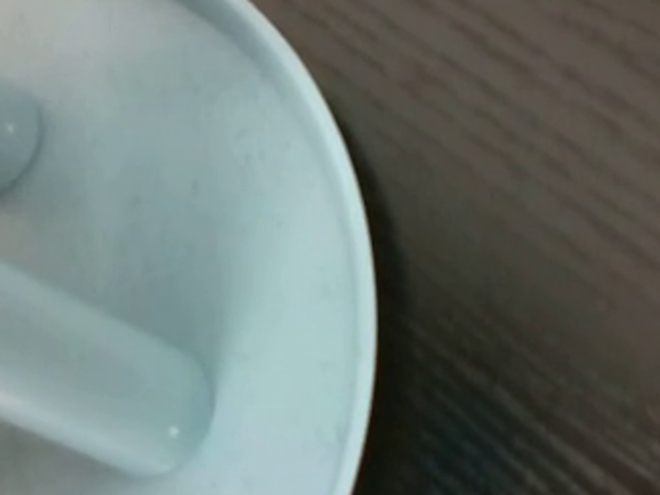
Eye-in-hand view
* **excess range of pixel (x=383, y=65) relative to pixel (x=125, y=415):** 37 millimeters
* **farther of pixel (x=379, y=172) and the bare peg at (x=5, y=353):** Pixel (x=379, y=172)
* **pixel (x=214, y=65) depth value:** 235 millimeters
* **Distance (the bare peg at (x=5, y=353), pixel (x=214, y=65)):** 83 millimeters
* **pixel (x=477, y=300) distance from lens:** 208 millimeters
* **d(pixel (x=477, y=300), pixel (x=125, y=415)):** 63 millimeters
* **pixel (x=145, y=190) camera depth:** 231 millimeters
